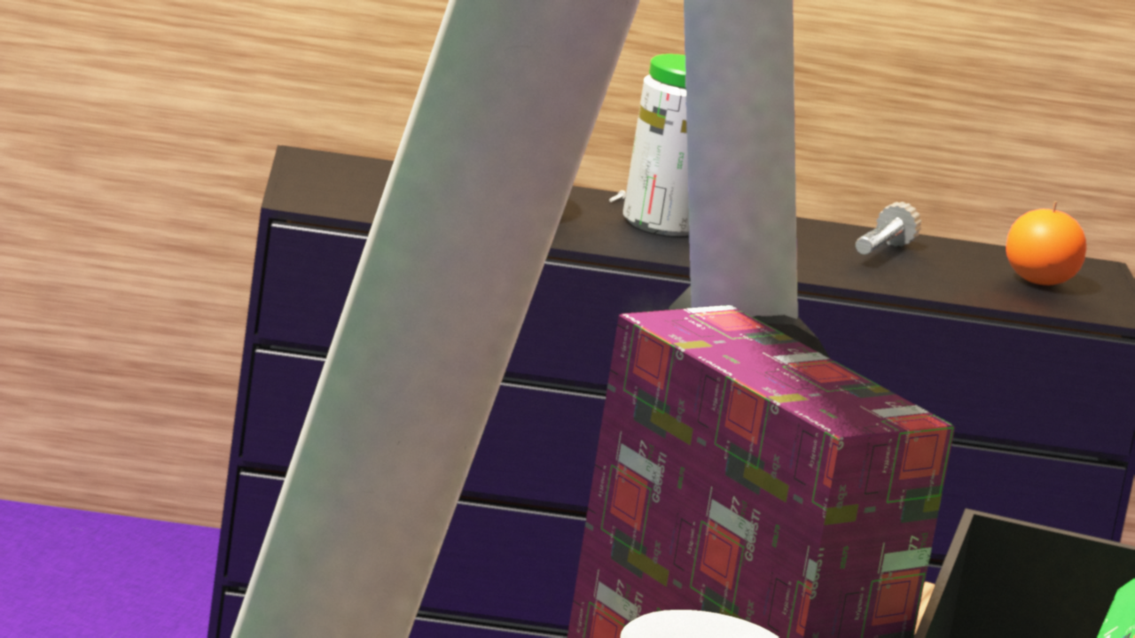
<question>What's the range from the camera to point x=502, y=617?
1) 3.04 m
2) 5.34 m</question>
<answer>1</answer>
<question>Work out which of point x=844, y=554 and point x=968, y=80 is closer to the camera.
1) point x=844, y=554
2) point x=968, y=80</question>
<answer>1</answer>
<question>Is the gap between the camera and point x=689, y=618 smaller than 0.9 m?
1) Yes
2) No</question>
<answer>2</answer>
<question>Report the depth value at point x=342, y=282.
1) 5.96 m
2) 2.95 m</question>
<answer>2</answer>
